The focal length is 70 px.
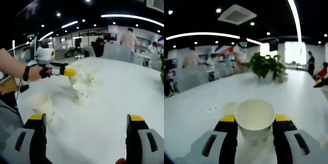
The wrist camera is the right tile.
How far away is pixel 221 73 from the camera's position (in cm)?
251.6

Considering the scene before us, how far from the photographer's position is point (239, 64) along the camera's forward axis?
4.587 ft

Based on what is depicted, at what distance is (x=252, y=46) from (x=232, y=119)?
6.739m

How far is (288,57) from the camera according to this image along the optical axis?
431.8cm

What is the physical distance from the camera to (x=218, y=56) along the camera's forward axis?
188.93 inches

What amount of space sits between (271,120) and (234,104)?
0.176 meters

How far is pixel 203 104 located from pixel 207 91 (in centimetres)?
24.5

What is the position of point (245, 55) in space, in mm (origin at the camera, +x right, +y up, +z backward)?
(-11, 573, -1532)

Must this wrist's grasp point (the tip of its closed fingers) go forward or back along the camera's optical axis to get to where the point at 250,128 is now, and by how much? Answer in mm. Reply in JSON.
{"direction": "back", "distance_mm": 50}

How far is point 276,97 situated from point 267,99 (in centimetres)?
6.6

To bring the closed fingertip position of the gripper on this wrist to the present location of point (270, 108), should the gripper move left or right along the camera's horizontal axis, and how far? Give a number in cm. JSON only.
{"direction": "right", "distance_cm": 2.4}

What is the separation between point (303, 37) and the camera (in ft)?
9.063

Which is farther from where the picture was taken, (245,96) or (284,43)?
(284,43)

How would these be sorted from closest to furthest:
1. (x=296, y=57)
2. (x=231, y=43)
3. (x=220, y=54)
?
(x=296, y=57), (x=220, y=54), (x=231, y=43)

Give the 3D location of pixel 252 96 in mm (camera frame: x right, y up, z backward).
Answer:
(44, -92, -457)

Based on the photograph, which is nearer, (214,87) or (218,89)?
(218,89)

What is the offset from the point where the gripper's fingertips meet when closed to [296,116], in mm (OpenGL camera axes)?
(202, -93, -105)

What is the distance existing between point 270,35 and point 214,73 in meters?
4.409

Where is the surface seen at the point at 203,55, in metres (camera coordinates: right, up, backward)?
(-2.851, 1.735, -4.050)

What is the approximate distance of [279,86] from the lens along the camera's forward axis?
58.1cm

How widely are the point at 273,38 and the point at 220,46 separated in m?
3.901

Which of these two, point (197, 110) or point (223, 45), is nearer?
point (197, 110)

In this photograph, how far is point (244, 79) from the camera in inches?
35.76

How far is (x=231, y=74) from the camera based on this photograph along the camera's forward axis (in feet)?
8.951

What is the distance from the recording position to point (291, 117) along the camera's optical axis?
23.4cm

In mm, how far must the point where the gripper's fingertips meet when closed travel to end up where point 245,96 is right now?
342

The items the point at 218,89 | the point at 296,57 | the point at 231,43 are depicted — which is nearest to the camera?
the point at 218,89
